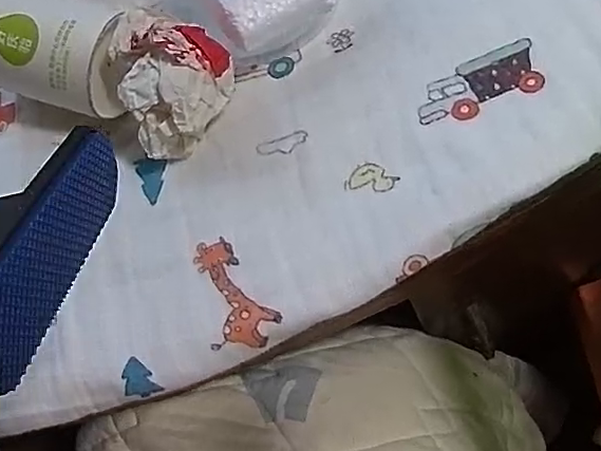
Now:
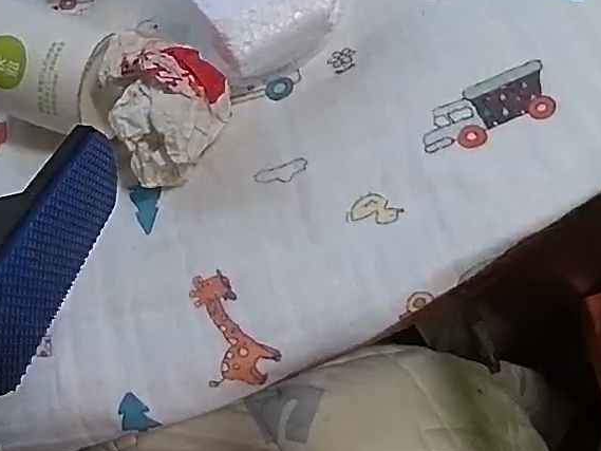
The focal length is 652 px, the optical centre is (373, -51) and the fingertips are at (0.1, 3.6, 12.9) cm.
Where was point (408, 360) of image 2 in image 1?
[404, 343]
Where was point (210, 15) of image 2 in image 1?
out of view
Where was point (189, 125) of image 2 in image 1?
[195, 96]
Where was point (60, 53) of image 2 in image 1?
[71, 30]
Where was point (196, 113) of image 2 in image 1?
[202, 86]
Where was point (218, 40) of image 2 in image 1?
[223, 17]
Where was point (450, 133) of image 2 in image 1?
[444, 106]
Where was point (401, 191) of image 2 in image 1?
[397, 161]
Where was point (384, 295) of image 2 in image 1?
[381, 258]
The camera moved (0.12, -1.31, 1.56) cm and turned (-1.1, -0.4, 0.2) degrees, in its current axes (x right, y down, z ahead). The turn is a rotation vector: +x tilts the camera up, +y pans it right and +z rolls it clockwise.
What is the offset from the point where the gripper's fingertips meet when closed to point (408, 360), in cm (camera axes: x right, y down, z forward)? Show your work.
Same point in image 1: (404, 343)
Lens distortion: too large to triangulate
Depth by eye ≈ 30.4 cm
Right of the camera ≈ 1.9 cm
Down from the camera ≈ 22.4 cm
From the fingertips = (right, down, depth) − fingertips = (1.9, 22.4, 30.4) − (0.1, 3.6, 12.9) = (1.8, 18.8, 17.5) cm
Is that point where the fingertips would close? no
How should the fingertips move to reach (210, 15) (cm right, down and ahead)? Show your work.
Same point in image 1: out of view, so can't triangulate
Depth by eye ≈ 26.0 cm
Right of the camera = (x − centre x) × depth / focal length = (210 − 373) × 26.0 / 652 = -6.5 cm
Down from the camera = (y − centre y) × depth / focal length = (15 − (-51)) × 26.0 / 652 = 2.6 cm
From the fingertips = (right, down, depth) − fingertips = (-6.5, 2.6, 26.0) − (0.1, 3.6, 12.9) = (-6.6, -1.0, 13.1) cm
Is that point where the fingertips would close? no
